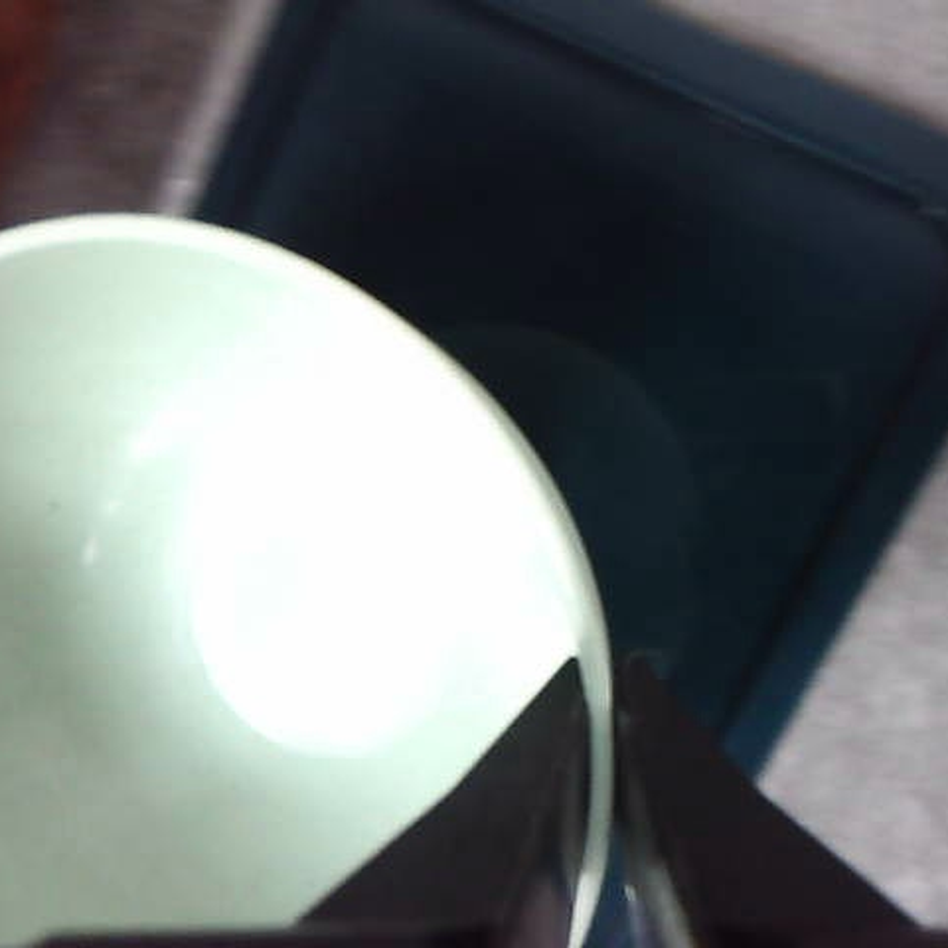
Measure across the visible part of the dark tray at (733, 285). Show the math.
Actual size ~ 15.6 cm
Edge pixels: (241, 110), (913, 487)
Size in the image = sqrt((913 - 241)**2 + (487 - 110)**2) = 771 px
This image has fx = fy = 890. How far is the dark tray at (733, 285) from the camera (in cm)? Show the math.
Distance from the camera = focal length * actual size / size in the image = 890 * 15.6 / 771 = 18.0 cm
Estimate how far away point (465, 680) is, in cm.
15.1
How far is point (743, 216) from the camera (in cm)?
17.1
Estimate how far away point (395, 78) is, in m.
0.182
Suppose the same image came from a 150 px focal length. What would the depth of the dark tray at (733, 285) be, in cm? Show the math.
Distance from the camera = focal length * actual size / size in the image = 150 * 15.6 / 771 = 3.0 cm
